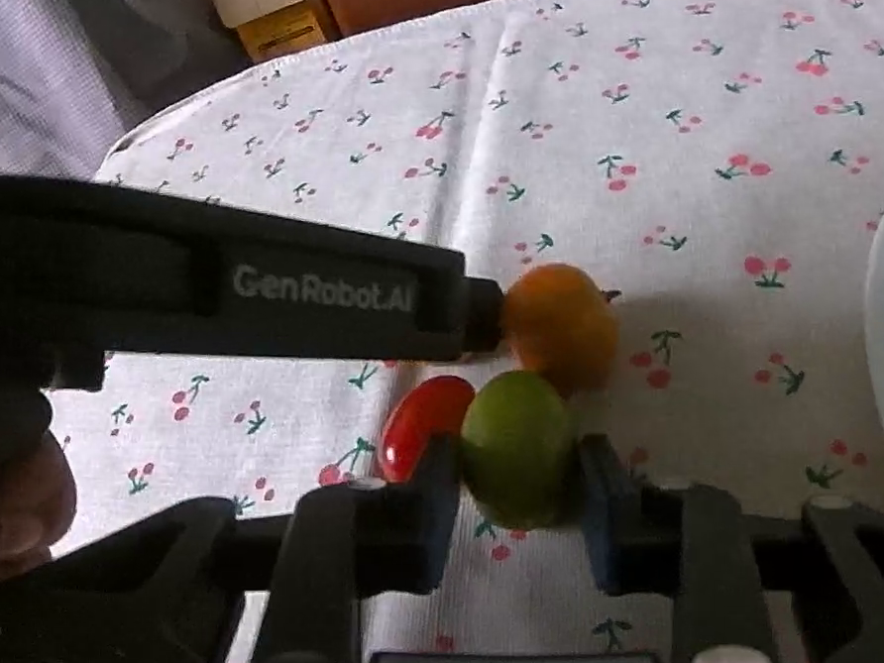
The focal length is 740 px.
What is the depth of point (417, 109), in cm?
31.8
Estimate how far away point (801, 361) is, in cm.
17.8
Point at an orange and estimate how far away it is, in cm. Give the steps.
Position in the image: (559, 325)
Endpoints: (528, 271), (594, 389)
Size in pixels = sqrt((594 - 528)**2 + (389 - 271)**2) = 135 px
True size ~ 3.4 cm
Depth = focal length * true size / size in pixels = 740 * 3.4 / 135 = 18.6 cm
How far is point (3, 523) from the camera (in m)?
0.090
